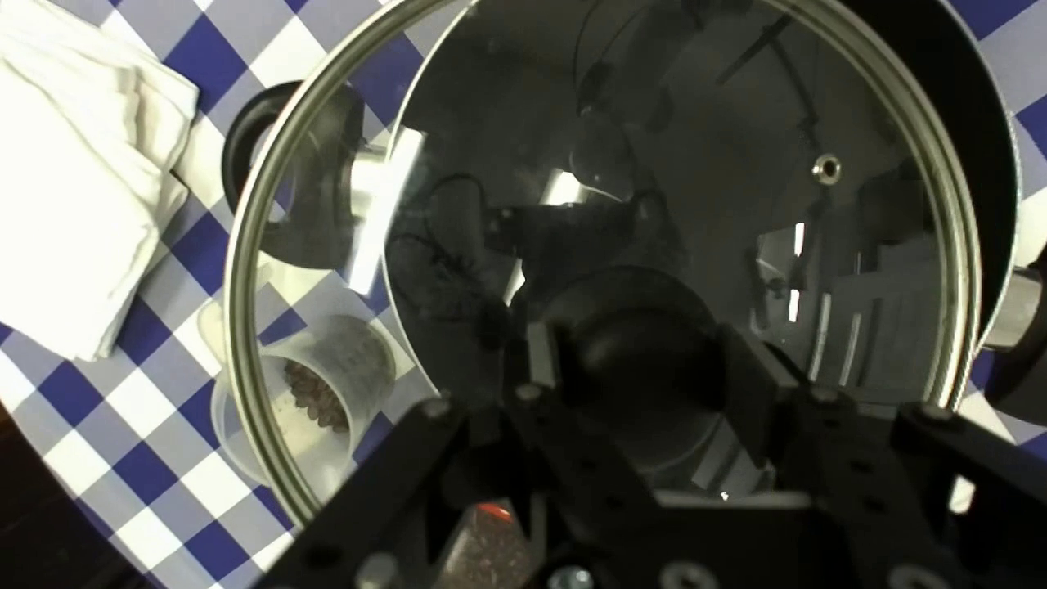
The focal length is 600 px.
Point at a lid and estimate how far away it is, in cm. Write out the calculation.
Pixel: (692, 148)
Endpoints: (227, 283), (954, 155)
Size in pixels = √((954 − 227)² + (283 − 155)²) = 738 px
True size ≈ 24.3 cm
Depth = focal length × true size ÷ size in pixels = 600 × 24.3 ÷ 738 = 19.8 cm
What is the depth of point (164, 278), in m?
0.410
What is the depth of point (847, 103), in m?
0.195
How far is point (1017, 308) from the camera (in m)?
0.226
